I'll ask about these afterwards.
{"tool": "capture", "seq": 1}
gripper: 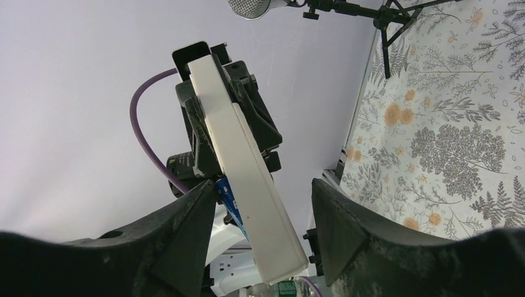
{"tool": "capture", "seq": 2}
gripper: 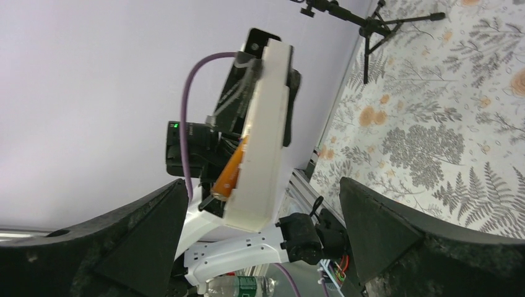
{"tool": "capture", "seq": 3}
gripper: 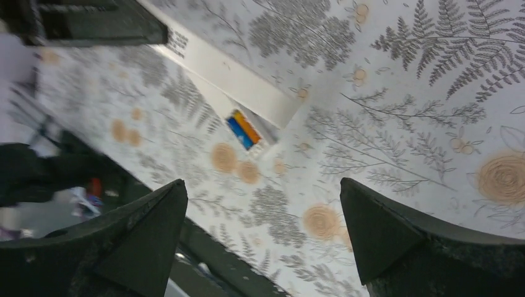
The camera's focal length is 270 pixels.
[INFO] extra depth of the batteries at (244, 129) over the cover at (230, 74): 9.4 cm
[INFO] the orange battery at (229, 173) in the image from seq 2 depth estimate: 15.1 cm
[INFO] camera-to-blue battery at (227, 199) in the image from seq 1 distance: 14.9 cm
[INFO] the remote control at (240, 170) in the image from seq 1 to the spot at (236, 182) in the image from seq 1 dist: 0.7 cm
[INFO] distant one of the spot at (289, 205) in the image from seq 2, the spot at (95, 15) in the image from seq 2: the spot at (289, 205) in the image from seq 2
